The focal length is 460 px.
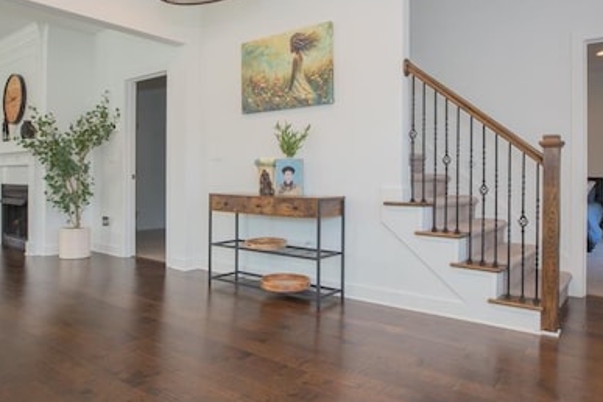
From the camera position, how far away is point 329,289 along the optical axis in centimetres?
382

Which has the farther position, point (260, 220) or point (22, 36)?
point (22, 36)

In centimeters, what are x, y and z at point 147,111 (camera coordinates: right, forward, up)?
(-280, 833, 164)

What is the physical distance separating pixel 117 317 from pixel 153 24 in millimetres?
2720

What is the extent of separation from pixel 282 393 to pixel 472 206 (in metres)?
2.45

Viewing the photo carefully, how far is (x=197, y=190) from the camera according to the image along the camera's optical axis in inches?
188

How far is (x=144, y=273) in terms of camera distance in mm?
4665

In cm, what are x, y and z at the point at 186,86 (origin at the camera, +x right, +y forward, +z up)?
(-119, 472, 119)

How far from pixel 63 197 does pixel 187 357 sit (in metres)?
3.86

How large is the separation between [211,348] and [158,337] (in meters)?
0.39

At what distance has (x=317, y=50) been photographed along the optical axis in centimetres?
380

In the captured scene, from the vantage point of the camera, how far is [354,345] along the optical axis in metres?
2.69

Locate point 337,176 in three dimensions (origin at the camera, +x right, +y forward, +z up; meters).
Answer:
(0.30, 3.80, 0.21)

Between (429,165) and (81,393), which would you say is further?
(429,165)

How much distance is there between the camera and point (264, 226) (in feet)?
14.3

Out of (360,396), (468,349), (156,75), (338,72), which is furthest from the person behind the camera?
(156,75)

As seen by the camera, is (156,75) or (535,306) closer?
(535,306)

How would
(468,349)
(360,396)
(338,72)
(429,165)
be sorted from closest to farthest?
(360,396)
(468,349)
(338,72)
(429,165)

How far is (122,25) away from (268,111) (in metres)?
1.53

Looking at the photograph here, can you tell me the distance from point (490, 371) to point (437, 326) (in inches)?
27.4

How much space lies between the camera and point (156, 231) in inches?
326

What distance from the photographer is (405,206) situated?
3364 millimetres

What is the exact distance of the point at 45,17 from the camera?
5.34 meters
